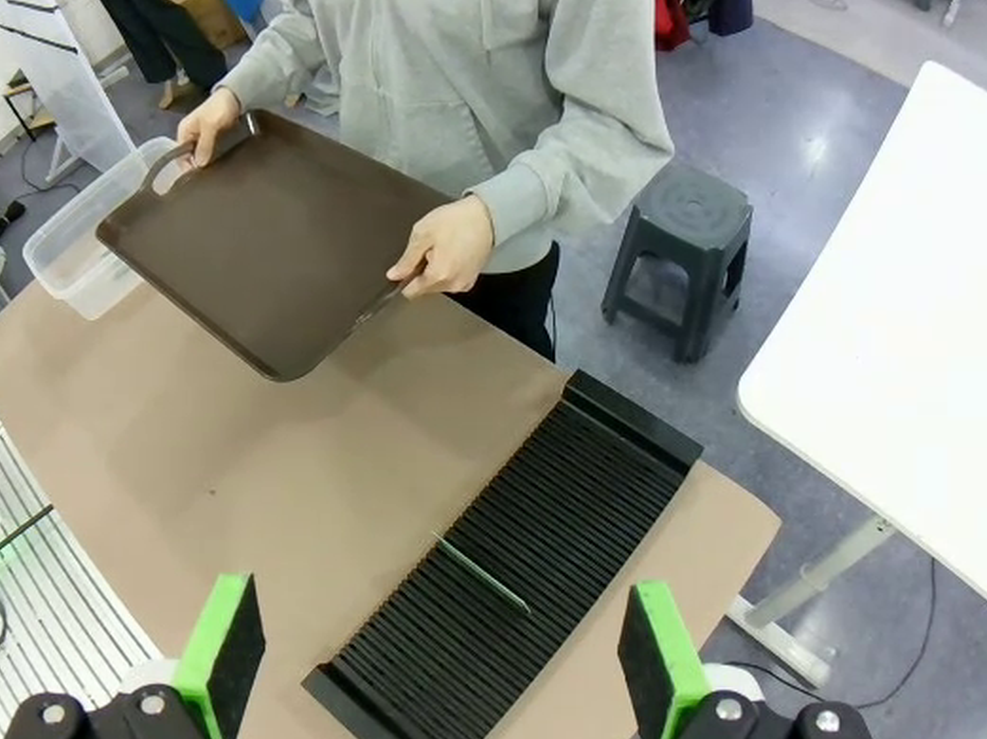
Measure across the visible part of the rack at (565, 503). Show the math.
Actual size: about 17.7 cm
Edge pixels: (451, 525), (572, 632)
Size in pixels = sqrt((572 - 451)^2 + (632 - 525)^2) = 162 px
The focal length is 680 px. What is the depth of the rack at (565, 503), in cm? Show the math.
Distance = focal length * actual size / size in pixels = 680 * 17.7 / 162 = 74.3 cm
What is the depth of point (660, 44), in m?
2.314
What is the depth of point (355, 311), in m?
0.698
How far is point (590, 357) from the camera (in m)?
1.875
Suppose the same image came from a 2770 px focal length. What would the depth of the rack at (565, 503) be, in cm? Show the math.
Distance = focal length * actual size / size in pixels = 2770 * 17.7 / 162 = 302.6 cm
